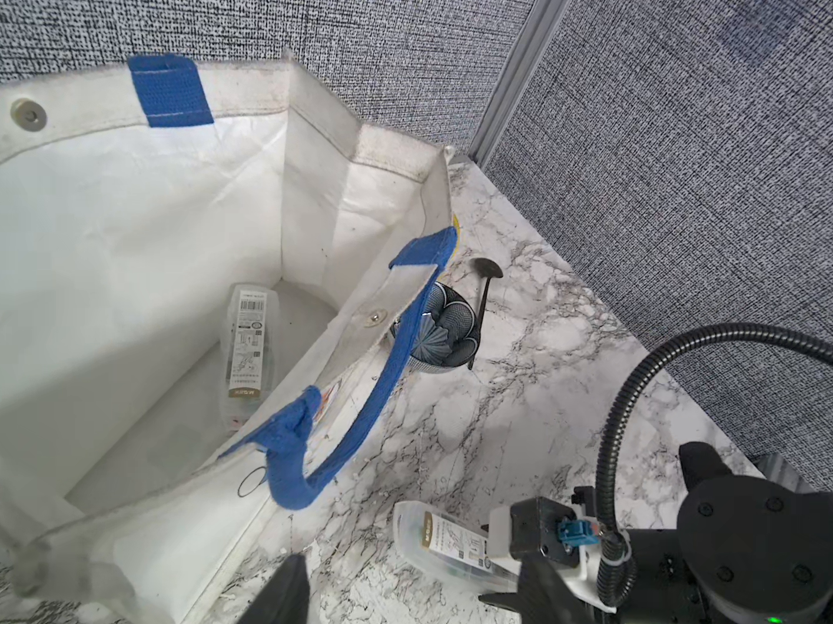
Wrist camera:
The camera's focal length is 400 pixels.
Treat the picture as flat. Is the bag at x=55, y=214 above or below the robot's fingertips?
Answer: above
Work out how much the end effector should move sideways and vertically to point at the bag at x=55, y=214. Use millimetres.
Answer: left: 209 millimeters; up: 48 millimeters
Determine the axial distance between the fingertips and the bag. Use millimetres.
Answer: 181 millimeters
